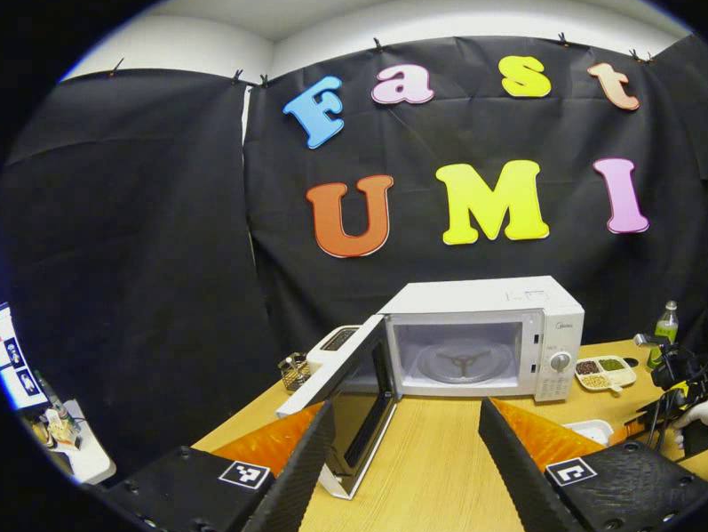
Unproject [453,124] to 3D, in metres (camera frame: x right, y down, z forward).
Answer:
(0.285, -0.518, 0.756)

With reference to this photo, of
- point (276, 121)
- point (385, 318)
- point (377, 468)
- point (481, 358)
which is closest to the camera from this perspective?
point (377, 468)

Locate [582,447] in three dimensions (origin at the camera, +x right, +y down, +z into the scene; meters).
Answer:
(0.083, 0.080, 0.060)

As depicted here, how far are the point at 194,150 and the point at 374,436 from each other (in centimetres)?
109.5

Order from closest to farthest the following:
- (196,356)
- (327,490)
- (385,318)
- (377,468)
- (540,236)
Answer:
(327,490)
(377,468)
(385,318)
(540,236)
(196,356)

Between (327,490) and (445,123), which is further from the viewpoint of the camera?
(445,123)

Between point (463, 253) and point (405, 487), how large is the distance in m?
0.702

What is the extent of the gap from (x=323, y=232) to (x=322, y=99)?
0.582 m

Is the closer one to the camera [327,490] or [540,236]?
[327,490]

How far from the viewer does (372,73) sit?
81.8 centimetres

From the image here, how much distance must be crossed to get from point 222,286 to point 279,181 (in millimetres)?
460

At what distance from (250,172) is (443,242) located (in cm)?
78.3

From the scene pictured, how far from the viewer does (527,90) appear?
2.090 feet

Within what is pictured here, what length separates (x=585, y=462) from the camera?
0.047 m

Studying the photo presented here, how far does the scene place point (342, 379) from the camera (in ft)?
1.158

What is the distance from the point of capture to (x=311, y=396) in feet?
0.922

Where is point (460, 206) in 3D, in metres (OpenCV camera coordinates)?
(0.308, -0.204, 0.782)

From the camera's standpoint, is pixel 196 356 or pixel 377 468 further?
pixel 196 356

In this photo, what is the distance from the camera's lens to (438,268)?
821 mm

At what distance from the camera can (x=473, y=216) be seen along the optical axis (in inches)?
30.30

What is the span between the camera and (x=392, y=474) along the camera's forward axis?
336 mm

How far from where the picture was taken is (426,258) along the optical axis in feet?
2.726

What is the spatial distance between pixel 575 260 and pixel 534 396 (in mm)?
492
